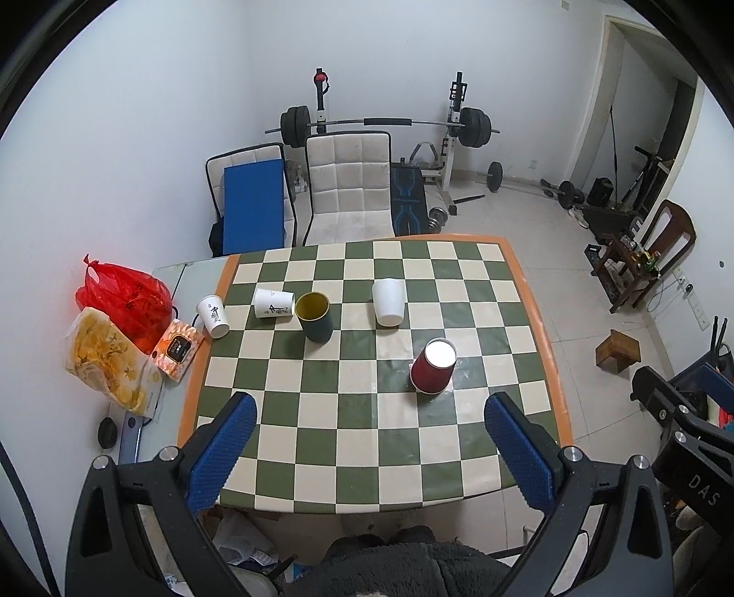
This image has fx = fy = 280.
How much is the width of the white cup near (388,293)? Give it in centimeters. 7.0 cm
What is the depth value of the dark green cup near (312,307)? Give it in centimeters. 58.3 cm
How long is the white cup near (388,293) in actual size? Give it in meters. 0.107 m
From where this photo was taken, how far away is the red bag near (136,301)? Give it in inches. 21.2 in
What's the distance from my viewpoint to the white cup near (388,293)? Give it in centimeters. 61.4 cm
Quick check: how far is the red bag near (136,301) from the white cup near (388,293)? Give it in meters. 0.642 m
